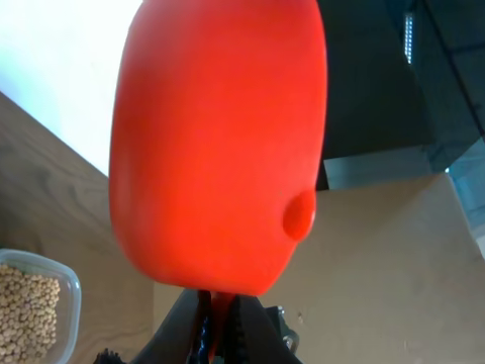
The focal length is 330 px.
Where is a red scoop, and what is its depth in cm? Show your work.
Pixel: (219, 143)
Opposite edges: (112, 135), (320, 150)
Size in the image = sqrt((320 - 112)**2 + (150 - 135)**2) = 209 px
Real size ~ 5.1 cm
Distance = focal length * real size / size in the image = 330 * 5.1 / 209 = 8.1 cm
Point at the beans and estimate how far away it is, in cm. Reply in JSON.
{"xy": [12, 304], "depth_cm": 33.6}
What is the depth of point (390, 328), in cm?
66.8
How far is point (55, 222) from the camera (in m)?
0.507
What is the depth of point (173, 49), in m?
0.073
